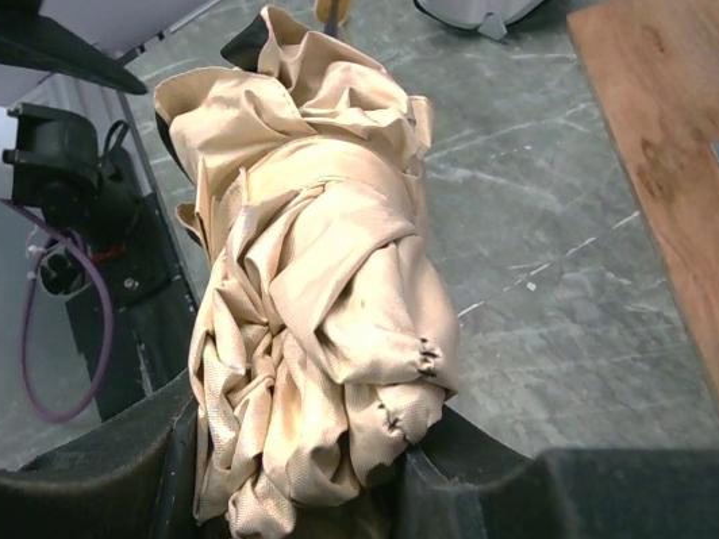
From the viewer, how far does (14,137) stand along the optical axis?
46.0 centimetres

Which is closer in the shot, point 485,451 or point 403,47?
point 485,451

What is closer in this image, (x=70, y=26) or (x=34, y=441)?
(x=34, y=441)

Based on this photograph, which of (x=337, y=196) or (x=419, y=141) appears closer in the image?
(x=337, y=196)

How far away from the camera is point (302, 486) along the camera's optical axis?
0.082m

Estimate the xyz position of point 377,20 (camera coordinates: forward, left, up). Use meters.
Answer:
(0.623, -0.018, 0.262)

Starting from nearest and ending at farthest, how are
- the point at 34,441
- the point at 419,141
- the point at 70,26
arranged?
the point at 419,141, the point at 34,441, the point at 70,26

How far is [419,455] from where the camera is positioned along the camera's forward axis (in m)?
0.078

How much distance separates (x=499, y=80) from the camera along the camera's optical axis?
54.8 cm

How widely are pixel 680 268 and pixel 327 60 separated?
13.84 inches

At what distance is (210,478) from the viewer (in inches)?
3.66

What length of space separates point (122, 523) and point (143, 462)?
0.012 meters

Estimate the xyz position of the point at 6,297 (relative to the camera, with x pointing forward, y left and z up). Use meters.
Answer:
(0.612, 0.384, -0.031)

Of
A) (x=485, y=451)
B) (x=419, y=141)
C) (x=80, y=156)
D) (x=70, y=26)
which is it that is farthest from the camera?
(x=70, y=26)

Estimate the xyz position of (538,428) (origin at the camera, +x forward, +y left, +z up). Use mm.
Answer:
(416, -125, -112)

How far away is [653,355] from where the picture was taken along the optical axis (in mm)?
415

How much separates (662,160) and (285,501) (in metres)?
0.460

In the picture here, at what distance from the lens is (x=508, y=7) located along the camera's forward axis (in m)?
0.573

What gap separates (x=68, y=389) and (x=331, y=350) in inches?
21.08

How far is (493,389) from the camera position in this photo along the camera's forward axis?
0.435 meters

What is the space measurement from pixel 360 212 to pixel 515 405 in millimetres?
352

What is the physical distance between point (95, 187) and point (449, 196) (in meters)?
0.310

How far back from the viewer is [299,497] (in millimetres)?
83
